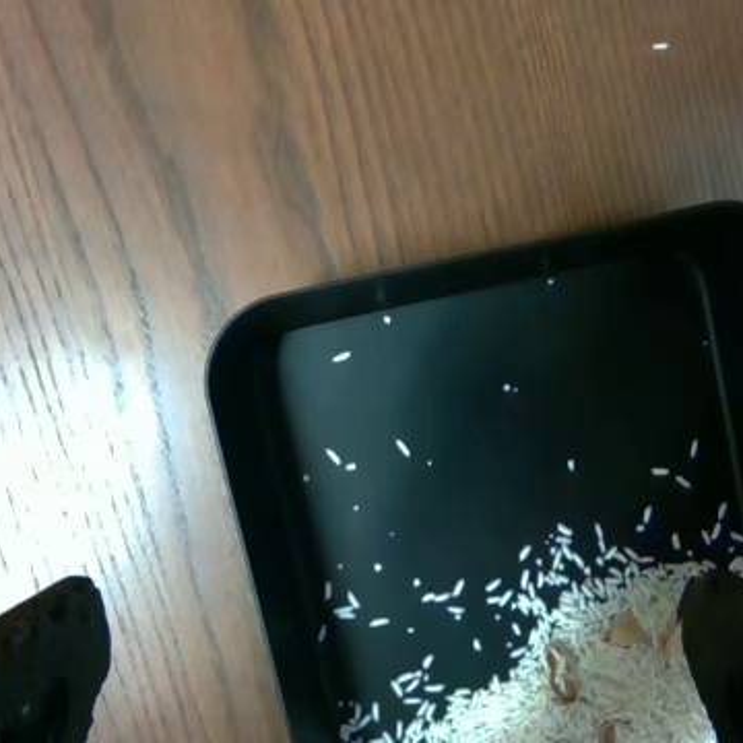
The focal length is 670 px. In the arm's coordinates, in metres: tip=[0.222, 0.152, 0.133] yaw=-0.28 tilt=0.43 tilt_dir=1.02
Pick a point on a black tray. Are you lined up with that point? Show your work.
Black tray: at (640, 322)
Where the gripper would land: (340, 450)
Gap right in the image ≈ 0.110 m
Gap up in the image ≈ 0.046 m
Image right, in the arm's axes = (cos(yaw), sin(yaw)) = (cos(-0.28), sin(-0.28)) = (0.961, -0.276)
Image up, in the arm's axes = (-sin(yaw), cos(yaw)) = (0.276, 0.961)
Move = gap right × image right + gap up × image up = 0.110 × (0.961, -0.276) + 0.046 × (0.276, 0.961) = (0.118, 0.014) m
New position = tip + move = (0.222, 0.152) + (0.118, 0.014) = (0.340, 0.166) m
Distance to move = √(0.118² + 0.014²) = 0.119 m
Lined up (within 0.02 m)? 0.119 ≥ 0.02, so no
